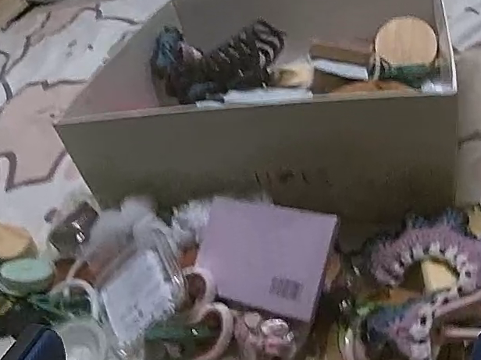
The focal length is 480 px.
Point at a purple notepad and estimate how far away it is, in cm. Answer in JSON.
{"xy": [264, 254], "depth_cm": 30.4}
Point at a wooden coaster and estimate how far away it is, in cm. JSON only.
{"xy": [407, 40], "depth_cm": 48.2}
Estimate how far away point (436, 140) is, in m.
0.295
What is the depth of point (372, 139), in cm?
30.6
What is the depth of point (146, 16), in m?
0.809
